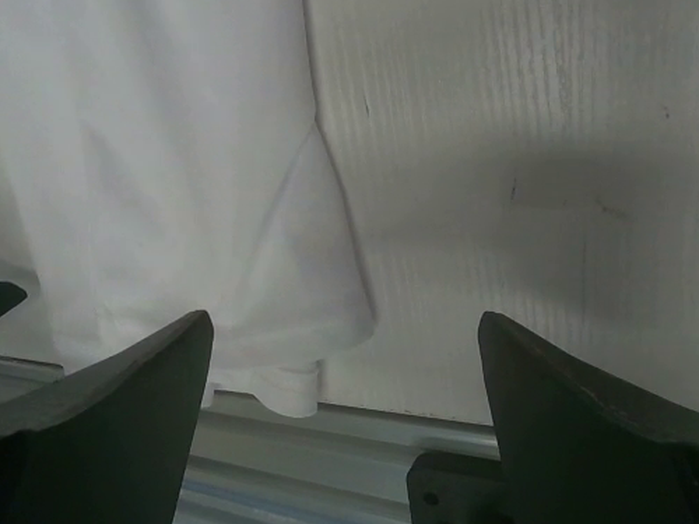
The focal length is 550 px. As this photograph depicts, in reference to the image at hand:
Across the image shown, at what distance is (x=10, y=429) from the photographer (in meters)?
0.067

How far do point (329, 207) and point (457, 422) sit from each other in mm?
94

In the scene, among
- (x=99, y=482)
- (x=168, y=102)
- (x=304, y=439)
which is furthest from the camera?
(x=304, y=439)

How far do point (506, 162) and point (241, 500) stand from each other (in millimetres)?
208

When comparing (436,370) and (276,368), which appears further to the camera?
(276,368)

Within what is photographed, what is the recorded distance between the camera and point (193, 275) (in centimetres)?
23.7

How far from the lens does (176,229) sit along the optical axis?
0.233 metres

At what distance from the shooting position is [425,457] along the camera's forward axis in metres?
0.218

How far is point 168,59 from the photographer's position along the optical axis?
0.688ft

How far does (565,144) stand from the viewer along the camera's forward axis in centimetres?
16.0

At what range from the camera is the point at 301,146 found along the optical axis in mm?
196

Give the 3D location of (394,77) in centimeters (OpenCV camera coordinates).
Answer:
(1.5, -5.9, 17.6)

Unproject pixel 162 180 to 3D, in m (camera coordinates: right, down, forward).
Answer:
(-0.078, -0.034, 0.229)

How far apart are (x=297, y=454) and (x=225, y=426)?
0.129 feet

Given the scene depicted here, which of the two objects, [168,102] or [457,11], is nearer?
[457,11]

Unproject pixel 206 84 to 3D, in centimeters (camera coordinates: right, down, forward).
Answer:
(-5.4, -6.7, 20.6)

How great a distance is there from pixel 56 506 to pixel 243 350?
16.7 cm

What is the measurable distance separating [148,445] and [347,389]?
12.8 centimetres

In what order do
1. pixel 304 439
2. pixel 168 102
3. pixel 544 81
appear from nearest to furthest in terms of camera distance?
1. pixel 544 81
2. pixel 168 102
3. pixel 304 439

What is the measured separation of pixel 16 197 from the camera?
0.278 metres

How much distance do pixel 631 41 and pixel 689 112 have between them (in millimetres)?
24

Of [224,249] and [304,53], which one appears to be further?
[224,249]

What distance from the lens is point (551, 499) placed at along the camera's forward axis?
0.320 feet
